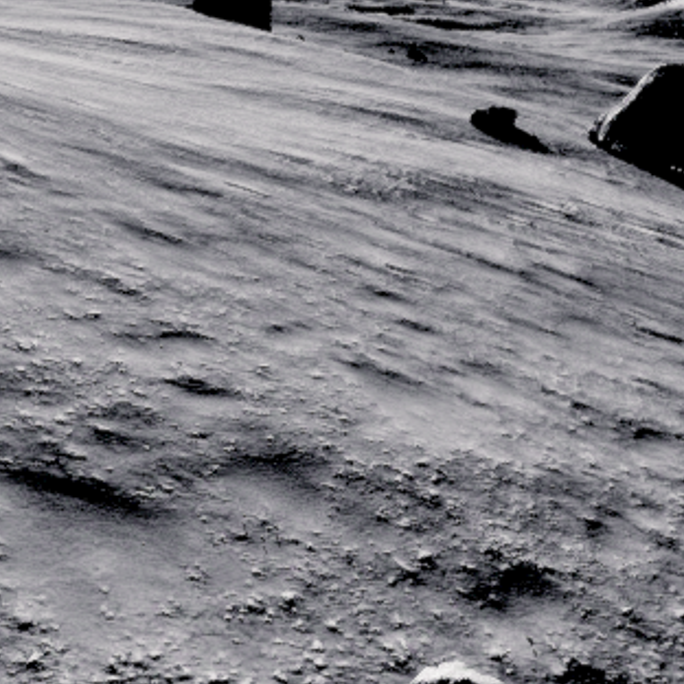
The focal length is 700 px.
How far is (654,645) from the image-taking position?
5355 millimetres

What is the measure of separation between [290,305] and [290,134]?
51.3ft

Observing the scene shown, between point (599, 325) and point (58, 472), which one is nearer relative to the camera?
point (58, 472)

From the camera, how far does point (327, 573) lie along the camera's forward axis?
4.96 m

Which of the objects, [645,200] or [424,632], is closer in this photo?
[424,632]

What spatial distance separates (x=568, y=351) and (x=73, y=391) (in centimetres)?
763

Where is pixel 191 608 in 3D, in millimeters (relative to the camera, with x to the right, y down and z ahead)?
(-943, 1678, 4224)

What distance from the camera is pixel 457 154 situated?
95.2 feet

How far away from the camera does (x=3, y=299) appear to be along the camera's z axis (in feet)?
22.6

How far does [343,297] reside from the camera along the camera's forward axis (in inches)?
399

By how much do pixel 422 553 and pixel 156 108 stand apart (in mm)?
19188

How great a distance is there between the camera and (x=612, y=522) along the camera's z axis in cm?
677

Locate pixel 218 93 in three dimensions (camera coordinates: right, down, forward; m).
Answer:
(-5.38, -10.59, 32.01)

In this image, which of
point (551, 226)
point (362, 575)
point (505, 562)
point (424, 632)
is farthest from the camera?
point (551, 226)

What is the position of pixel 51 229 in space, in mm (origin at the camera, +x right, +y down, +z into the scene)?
(-3569, -1340, 8832)

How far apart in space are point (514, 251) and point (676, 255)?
818 centimetres

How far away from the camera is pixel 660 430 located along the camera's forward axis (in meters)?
9.16

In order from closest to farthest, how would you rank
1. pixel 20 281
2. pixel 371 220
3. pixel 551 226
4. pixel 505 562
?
pixel 505 562
pixel 20 281
pixel 371 220
pixel 551 226

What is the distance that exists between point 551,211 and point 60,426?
771 inches

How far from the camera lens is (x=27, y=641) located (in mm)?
3623

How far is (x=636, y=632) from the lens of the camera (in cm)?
543

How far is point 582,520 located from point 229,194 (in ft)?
29.2

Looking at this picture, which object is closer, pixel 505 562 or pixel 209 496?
pixel 209 496
